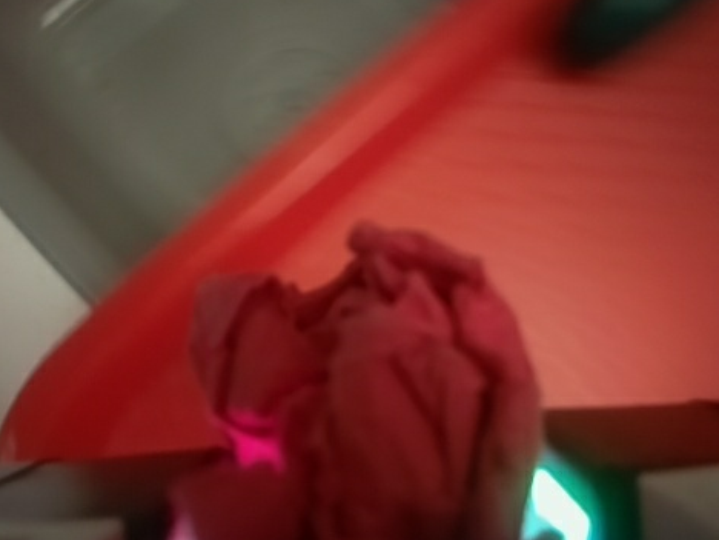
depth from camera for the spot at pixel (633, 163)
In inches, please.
About 5.3 in from the camera.
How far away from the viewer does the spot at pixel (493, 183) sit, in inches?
The camera is 5.1 in from the spot at pixel (493, 183).
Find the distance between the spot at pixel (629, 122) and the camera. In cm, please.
Roughly 13.6 cm from the viewpoint.
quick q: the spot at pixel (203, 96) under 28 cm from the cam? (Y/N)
Y.
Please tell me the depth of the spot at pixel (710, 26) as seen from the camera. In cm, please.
The spot at pixel (710, 26) sits about 14.2 cm away.
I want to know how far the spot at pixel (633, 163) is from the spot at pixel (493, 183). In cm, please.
4.0 cm
